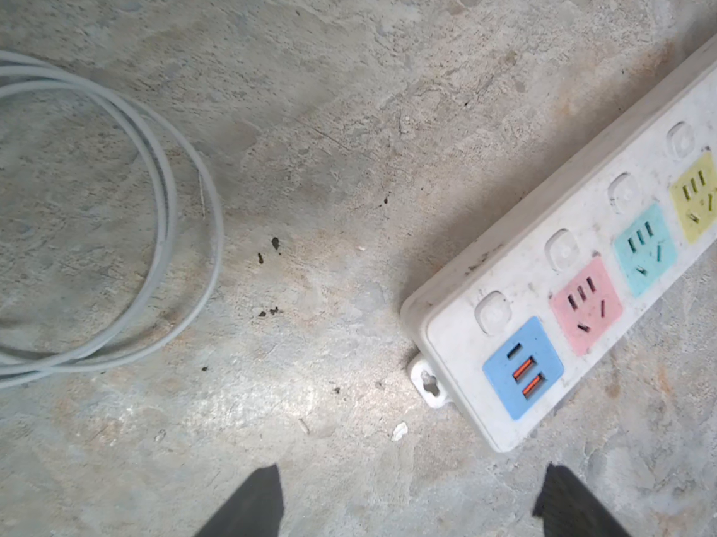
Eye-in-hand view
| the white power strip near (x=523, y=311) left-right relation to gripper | right |
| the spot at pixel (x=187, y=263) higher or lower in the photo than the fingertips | higher |
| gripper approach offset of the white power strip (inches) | 3.4 |
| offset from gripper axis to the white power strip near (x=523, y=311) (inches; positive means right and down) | 1.8, 0.8 |
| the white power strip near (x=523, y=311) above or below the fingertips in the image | above |
